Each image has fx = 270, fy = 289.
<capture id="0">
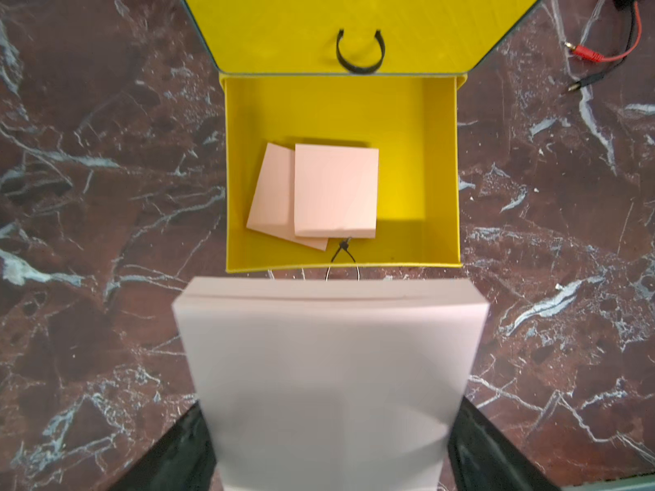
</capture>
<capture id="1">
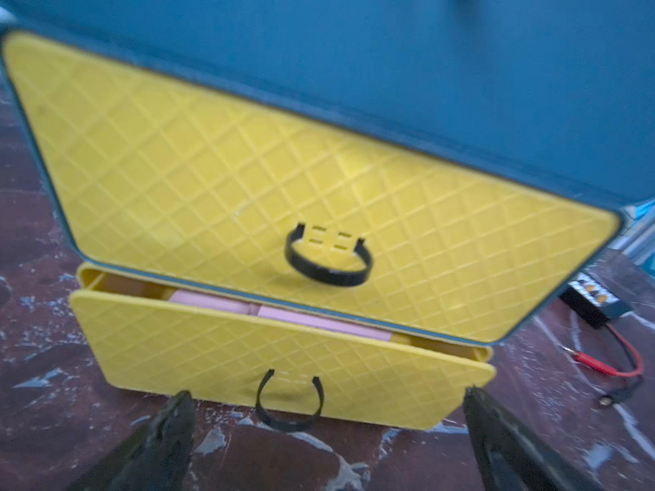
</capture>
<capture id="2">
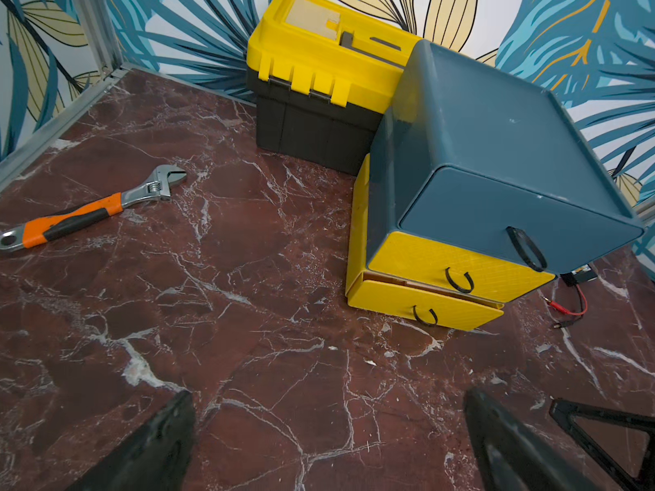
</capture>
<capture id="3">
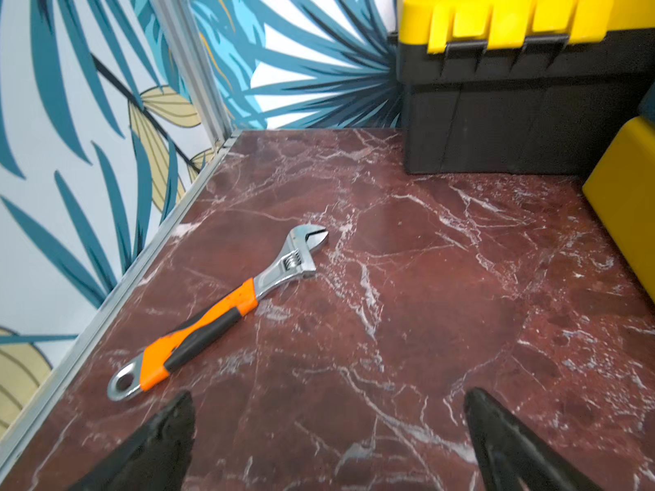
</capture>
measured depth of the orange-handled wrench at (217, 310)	0.225 m
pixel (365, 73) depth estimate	0.396 m
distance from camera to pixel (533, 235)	0.256 m
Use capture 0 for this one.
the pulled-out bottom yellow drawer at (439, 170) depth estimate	0.249 m
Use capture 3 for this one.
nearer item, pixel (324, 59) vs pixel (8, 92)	Pixel (8, 92)
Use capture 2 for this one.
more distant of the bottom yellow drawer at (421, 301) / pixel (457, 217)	The bottom yellow drawer at (421, 301)
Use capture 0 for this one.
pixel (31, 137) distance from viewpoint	0.252 m
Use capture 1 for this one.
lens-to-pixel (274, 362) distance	0.129 m
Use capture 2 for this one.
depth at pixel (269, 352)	0.312 m
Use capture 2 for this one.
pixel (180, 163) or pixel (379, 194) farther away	Pixel (180, 163)
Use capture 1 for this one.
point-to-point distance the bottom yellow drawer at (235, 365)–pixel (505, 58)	0.143 m
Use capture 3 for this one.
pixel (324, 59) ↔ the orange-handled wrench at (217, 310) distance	0.355 m
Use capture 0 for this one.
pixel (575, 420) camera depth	0.294 m
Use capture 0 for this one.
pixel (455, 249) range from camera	0.227 m
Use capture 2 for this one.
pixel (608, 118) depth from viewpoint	0.519 m
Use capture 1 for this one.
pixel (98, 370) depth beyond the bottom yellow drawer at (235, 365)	0.022 m
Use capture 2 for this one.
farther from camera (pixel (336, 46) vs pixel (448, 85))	Pixel (336, 46)
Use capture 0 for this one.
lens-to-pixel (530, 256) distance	0.295 m
